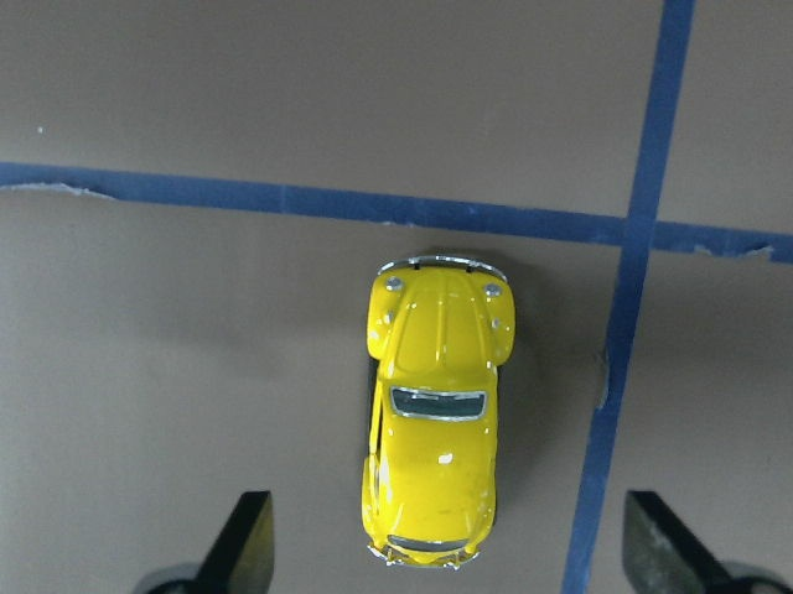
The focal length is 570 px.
0.7 inches wide hole, the yellow beetle car pass or not
Answer in JSON.
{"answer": false}
Estimate the physical length of the yellow beetle car from the picture. In inches, please. Answer in JSON.
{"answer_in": 4}
